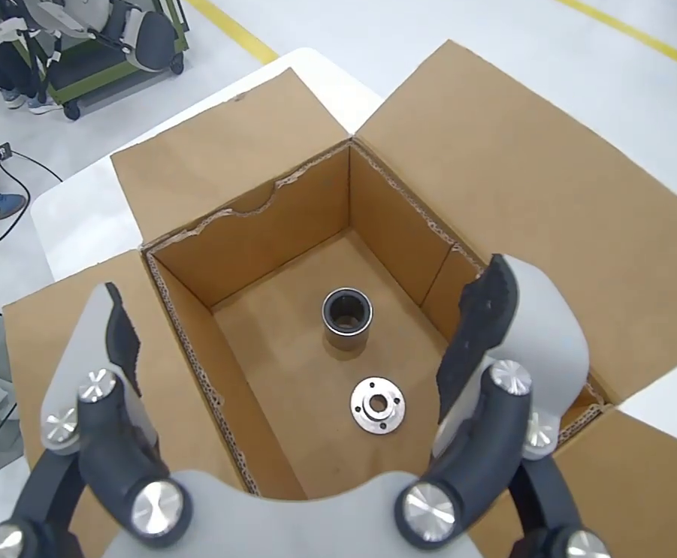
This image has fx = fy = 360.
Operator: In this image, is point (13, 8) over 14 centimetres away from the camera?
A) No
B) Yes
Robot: B
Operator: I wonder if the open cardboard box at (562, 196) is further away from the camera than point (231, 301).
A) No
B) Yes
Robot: A
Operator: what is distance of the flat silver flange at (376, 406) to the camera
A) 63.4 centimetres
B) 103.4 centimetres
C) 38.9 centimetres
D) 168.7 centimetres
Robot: C
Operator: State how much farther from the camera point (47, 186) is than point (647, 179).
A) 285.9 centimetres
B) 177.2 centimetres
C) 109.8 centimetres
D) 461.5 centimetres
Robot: C
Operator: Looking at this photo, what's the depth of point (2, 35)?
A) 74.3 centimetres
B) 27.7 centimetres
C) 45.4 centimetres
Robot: B
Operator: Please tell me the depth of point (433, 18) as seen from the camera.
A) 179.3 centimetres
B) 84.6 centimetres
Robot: A
